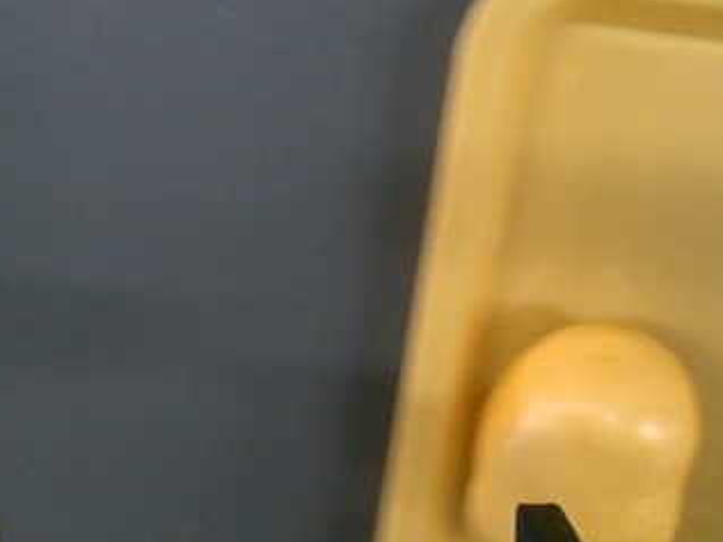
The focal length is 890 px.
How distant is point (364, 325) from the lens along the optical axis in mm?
309

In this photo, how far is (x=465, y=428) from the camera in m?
0.31

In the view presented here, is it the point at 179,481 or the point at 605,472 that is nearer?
the point at 605,472

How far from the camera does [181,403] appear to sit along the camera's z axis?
0.32m

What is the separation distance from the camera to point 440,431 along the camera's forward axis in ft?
0.96

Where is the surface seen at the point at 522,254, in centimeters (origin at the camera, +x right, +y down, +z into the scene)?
(5.2, -0.5, 29.3)

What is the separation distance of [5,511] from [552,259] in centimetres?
22.8

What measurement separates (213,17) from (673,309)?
17.7cm

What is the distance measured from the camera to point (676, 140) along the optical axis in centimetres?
27.9

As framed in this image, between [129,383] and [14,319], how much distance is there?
47 mm

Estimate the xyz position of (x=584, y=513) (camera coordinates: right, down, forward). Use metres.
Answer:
(0.066, 0.072, 0.270)

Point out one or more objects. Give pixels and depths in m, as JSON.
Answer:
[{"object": "potato", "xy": [584, 437], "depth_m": 0.263}]

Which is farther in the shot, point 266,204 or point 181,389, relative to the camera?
point 181,389

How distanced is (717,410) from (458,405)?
3.47 inches

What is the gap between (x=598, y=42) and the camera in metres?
0.27

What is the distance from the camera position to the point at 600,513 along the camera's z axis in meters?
0.27

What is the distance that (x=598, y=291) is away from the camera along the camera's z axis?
296 mm

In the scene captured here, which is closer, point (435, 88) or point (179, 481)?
point (435, 88)
